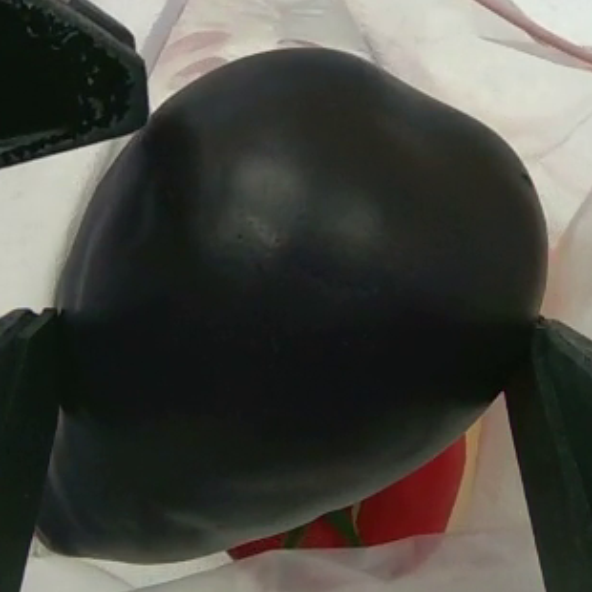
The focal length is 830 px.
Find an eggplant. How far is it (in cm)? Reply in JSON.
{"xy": [304, 270], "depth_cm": 11.4}
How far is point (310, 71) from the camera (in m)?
0.127
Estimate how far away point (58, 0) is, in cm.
11.3
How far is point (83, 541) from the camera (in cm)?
14.8
